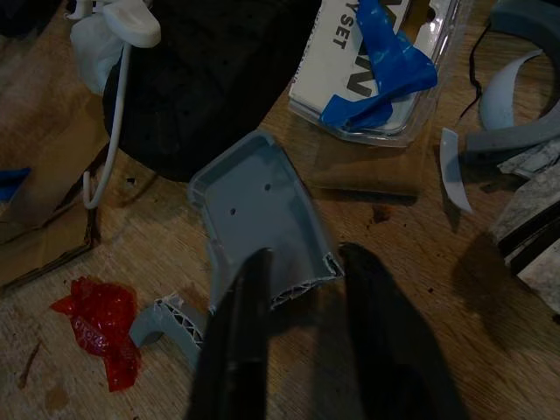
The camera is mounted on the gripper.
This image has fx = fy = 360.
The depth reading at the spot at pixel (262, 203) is 5.8 inches.
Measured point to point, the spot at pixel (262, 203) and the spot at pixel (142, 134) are 2.6 inches apart.
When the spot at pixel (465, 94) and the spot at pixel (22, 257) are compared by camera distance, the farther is the spot at pixel (22, 257).
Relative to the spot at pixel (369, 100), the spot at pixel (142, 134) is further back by 1.2 inches.
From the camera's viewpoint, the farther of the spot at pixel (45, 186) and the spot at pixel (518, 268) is the spot at pixel (45, 186).
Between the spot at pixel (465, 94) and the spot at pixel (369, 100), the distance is 1.6 inches.
